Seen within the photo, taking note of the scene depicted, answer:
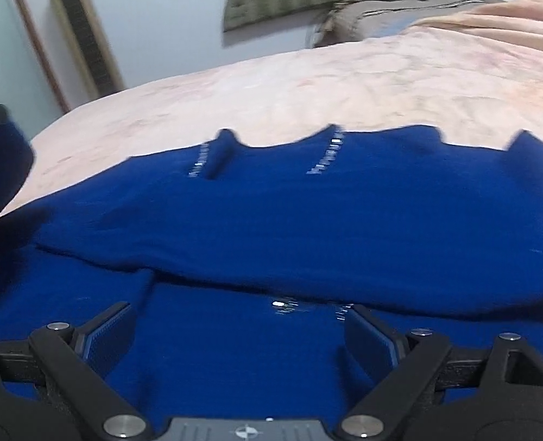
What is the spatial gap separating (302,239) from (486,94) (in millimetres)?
277

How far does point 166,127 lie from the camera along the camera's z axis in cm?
50.5

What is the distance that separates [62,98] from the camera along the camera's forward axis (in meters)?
1.473

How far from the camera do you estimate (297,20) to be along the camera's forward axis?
1347 millimetres

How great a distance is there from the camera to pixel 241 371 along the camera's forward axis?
18.3cm

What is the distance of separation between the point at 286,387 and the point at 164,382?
62 mm

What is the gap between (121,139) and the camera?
515 mm

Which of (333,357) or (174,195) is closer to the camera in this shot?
(333,357)

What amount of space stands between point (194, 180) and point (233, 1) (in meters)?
1.214

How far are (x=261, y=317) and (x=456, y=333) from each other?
3.91 inches

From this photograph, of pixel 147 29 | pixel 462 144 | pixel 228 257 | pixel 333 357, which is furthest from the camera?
pixel 147 29

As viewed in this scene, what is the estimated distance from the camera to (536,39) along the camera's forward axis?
1.377 ft

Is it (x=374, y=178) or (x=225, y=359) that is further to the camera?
(x=374, y=178)

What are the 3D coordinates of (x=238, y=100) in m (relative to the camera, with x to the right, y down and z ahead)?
(-0.043, -0.158, 0.513)

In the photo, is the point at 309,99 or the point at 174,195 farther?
the point at 309,99

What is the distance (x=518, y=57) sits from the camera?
413 millimetres

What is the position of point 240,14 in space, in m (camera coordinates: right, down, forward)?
(-0.103, -0.734, 1.301)

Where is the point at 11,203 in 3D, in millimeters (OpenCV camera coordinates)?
(-333, -20, 441)

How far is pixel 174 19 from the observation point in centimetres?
132.9

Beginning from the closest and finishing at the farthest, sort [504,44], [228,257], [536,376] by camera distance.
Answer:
[536,376] < [228,257] < [504,44]

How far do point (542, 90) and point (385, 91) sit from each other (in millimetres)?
178

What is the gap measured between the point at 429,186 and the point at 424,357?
176 millimetres

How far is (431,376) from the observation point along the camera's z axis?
0.074m
